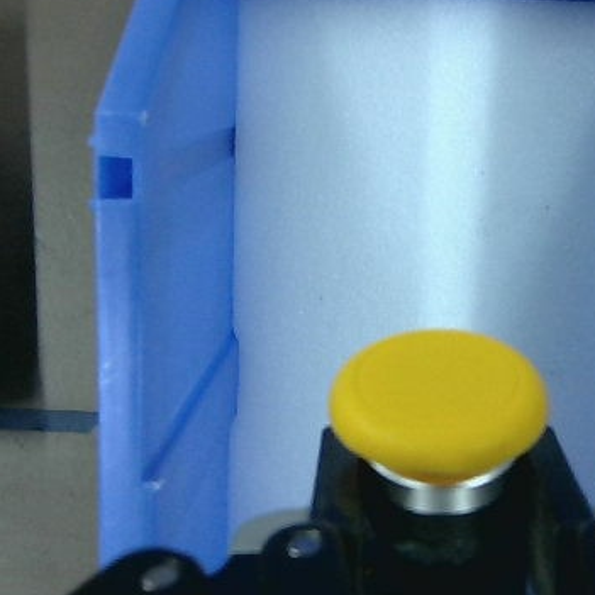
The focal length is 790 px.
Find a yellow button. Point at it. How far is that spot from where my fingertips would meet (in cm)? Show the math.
Where the fingertips would meet: pixel (437, 475), depth ~ 16.0 cm
Yellow button: pixel (434, 404), depth ~ 13.9 cm
Ahead = object depth - fingertip depth = 13.9 - 16.0 = -2.1 cm
Right of the fingertips ~ -0.2 cm
Down from the fingertips ~ -2.0 cm
Total distance = sqrt(ahead**2 + right**2 + down**2) = sqrt((-2.1)**2 + (-0.2)**2 + (-2.0)**2) = 2.9 cm
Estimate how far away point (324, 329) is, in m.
0.311
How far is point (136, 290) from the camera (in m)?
0.198
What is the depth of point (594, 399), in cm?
31.5
